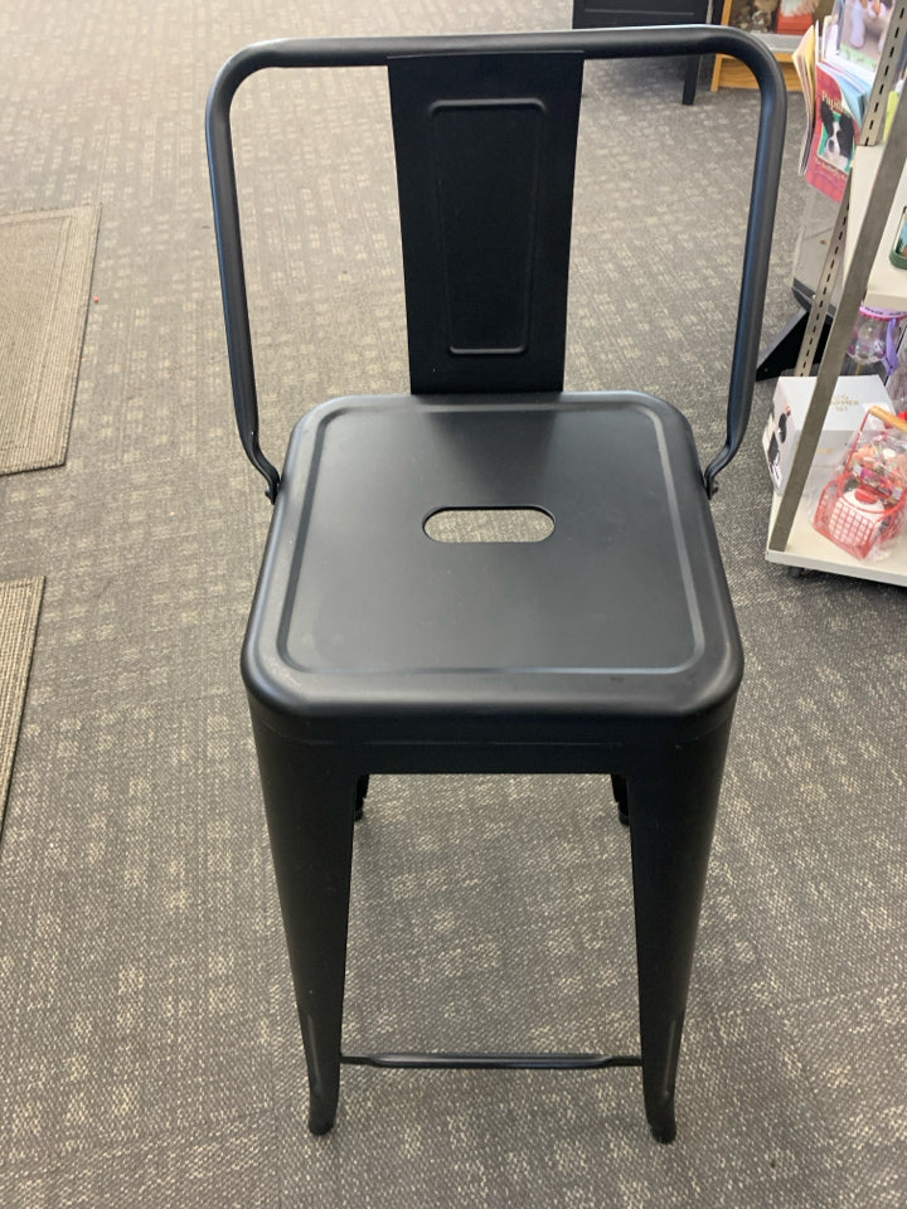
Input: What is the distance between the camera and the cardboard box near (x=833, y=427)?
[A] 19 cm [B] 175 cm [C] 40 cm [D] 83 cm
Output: [B]
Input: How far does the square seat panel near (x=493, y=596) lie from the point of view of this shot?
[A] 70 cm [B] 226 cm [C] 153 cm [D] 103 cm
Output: [D]
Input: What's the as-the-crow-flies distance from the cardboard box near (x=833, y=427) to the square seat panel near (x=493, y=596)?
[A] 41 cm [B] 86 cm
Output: [B]
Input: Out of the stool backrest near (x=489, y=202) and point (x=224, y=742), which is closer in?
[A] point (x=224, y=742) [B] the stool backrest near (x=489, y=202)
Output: [B]
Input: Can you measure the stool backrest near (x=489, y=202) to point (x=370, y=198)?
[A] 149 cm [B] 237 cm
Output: [A]
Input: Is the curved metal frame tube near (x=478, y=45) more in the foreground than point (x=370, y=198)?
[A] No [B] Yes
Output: [B]
